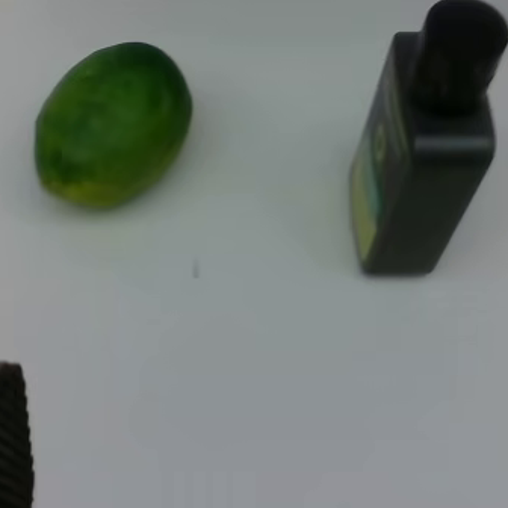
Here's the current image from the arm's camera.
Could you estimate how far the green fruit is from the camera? 388mm or so.
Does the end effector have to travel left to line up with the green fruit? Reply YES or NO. YES.
